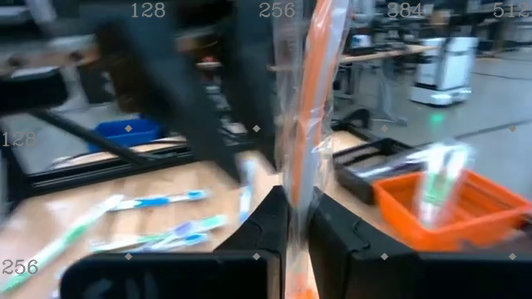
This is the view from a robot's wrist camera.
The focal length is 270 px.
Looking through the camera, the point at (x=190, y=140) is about 12 centimetres away.
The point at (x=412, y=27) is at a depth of 304 centimetres.
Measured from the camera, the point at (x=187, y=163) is 61 centimetres away.
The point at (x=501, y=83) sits 387 centimetres from the camera.
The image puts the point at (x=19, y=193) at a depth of 51 centimetres.
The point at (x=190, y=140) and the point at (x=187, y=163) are 51 centimetres apart.
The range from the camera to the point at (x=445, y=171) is 39 centimetres.
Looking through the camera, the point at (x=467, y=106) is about 317 centimetres away.
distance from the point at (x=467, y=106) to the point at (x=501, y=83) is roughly 132 centimetres
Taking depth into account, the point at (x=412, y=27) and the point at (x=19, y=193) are 364 centimetres apart.
